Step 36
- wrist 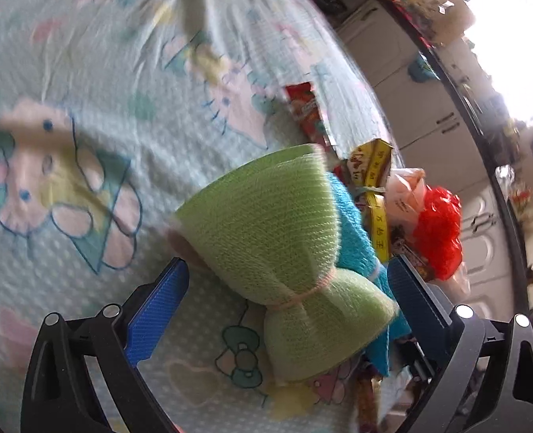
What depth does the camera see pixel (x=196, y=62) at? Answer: 171 mm
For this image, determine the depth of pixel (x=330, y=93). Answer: 270 mm
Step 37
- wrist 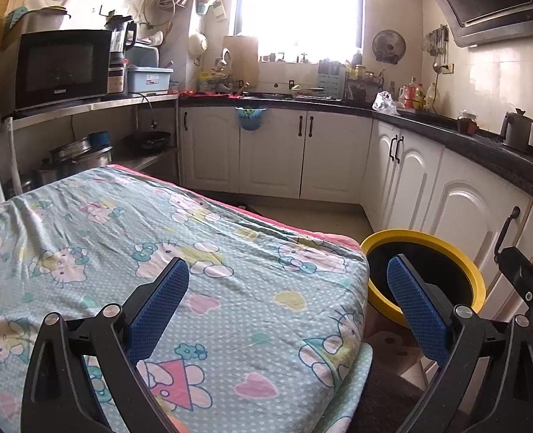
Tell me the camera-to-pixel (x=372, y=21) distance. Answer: 1388 mm
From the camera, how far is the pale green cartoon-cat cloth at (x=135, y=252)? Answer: 311 mm
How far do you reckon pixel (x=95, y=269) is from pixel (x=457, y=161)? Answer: 820 mm
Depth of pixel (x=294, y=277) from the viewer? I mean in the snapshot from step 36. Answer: 117 mm
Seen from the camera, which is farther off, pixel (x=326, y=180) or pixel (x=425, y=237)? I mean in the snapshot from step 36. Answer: Pixel (x=425, y=237)
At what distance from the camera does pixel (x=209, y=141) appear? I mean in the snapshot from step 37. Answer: 1522 mm
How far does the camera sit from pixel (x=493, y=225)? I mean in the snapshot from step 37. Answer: 361 mm
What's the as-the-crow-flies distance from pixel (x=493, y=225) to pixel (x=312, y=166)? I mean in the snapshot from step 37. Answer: 1215 mm
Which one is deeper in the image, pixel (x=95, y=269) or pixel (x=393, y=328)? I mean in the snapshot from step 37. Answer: Pixel (x=393, y=328)
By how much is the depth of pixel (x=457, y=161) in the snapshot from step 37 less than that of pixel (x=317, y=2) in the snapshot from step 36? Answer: 359 mm
